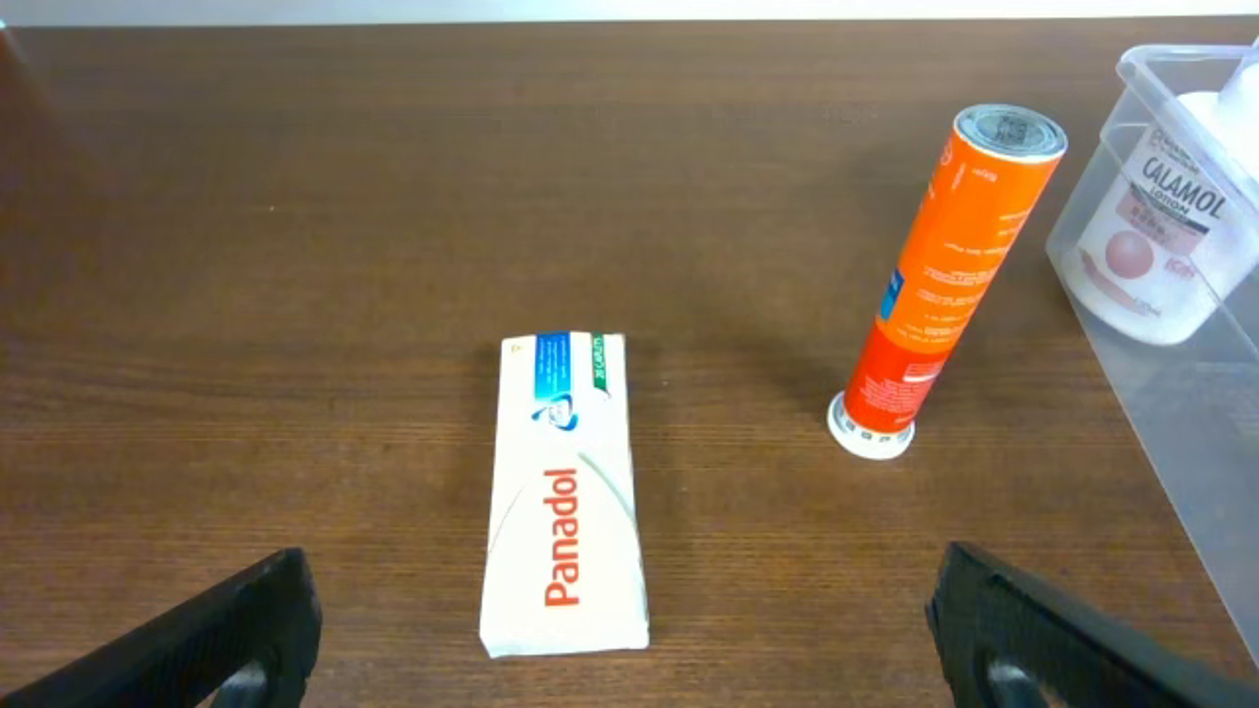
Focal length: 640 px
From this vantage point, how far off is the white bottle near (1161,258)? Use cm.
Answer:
approx. 26.5 centimeters
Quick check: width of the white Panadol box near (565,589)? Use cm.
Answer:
approx. 4.8 centimeters
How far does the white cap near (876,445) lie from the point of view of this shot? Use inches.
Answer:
approx. 10.2 inches
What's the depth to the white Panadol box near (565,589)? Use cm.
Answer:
approx. 19.8 centimeters
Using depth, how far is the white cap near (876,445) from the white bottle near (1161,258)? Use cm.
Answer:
approx. 14.6 centimeters
